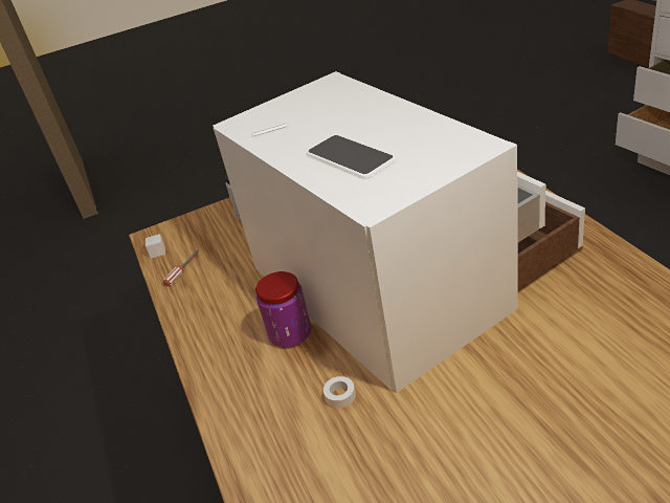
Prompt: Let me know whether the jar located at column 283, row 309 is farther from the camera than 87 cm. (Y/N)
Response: Y

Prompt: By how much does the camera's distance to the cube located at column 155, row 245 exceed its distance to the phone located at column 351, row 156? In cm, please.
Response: The cube located at column 155, row 245 sits 48.3 cm further back.

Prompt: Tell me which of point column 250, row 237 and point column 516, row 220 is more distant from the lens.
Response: Looks like point column 250, row 237.

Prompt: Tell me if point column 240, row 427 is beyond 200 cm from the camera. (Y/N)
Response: N

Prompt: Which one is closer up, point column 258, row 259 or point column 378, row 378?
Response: Point column 378, row 378 is nearer.

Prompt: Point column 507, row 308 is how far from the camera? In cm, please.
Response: I'd say 123.8 cm.

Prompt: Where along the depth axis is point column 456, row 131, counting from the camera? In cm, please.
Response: Estimated at 111.8 cm.

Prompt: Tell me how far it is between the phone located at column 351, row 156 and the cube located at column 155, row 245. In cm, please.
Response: Around 67.2 cm.

